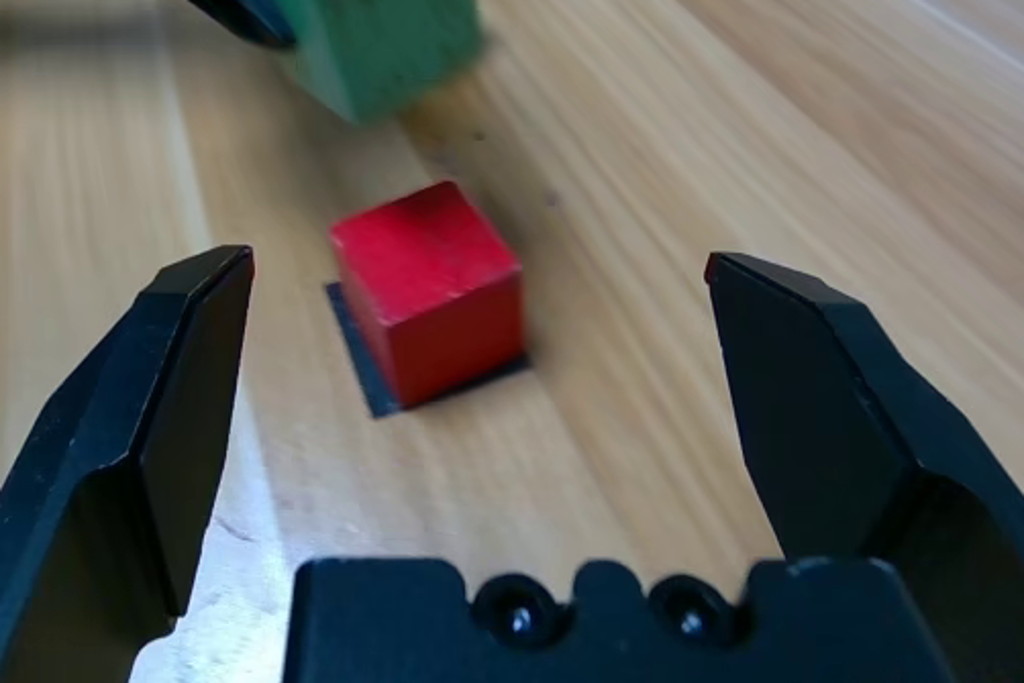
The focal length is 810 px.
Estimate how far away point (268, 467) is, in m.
0.219
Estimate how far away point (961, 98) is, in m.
0.290
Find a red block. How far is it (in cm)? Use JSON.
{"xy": [429, 284], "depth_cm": 20.7}
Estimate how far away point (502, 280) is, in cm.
20.9
